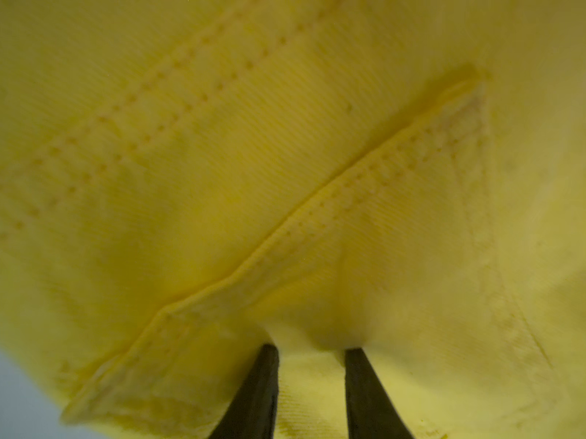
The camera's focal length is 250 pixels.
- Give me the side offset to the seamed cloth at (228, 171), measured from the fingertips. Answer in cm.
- Looks like 2 cm left.
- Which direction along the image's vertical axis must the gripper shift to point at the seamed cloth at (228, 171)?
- It's up.
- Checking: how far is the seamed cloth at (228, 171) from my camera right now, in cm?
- The camera is 7 cm from the seamed cloth at (228, 171).
